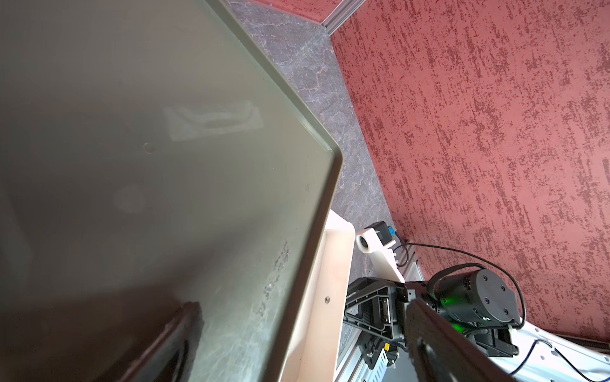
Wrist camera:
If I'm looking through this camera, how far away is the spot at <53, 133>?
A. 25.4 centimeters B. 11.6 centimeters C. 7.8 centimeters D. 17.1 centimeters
C
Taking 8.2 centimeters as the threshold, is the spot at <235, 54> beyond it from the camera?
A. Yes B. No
A
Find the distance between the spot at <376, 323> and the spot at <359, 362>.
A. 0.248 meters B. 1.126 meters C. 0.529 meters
A
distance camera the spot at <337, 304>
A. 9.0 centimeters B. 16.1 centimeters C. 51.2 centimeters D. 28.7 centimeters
D
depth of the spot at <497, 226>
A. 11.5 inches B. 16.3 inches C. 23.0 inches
C
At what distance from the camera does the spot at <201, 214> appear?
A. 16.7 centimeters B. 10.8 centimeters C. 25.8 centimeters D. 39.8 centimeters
B
